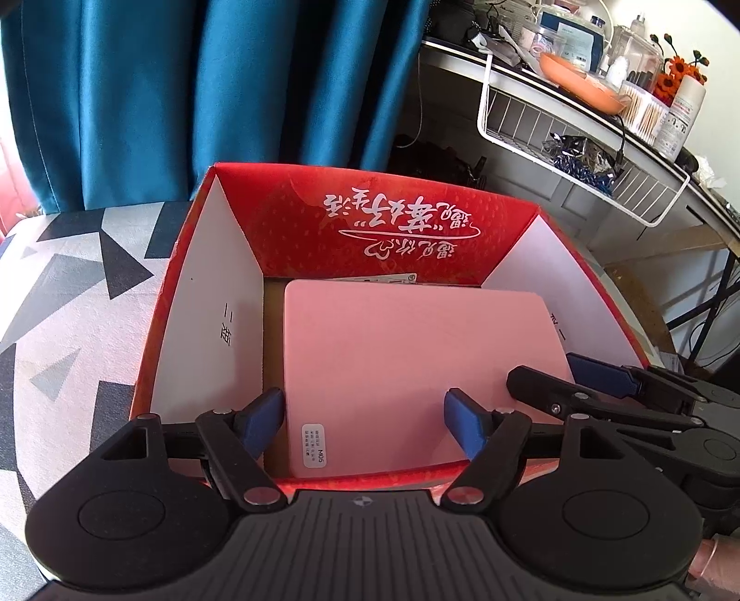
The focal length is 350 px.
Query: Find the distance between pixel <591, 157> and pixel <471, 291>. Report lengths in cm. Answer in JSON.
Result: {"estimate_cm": 44.1}
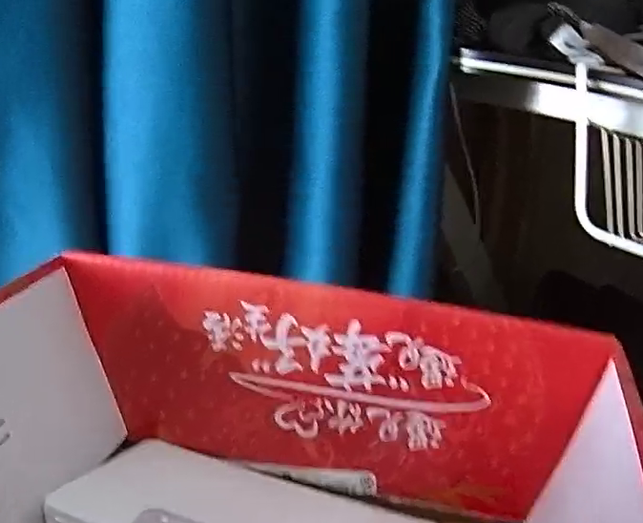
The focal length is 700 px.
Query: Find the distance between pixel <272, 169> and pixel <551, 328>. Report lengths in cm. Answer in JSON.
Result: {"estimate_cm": 26.7}
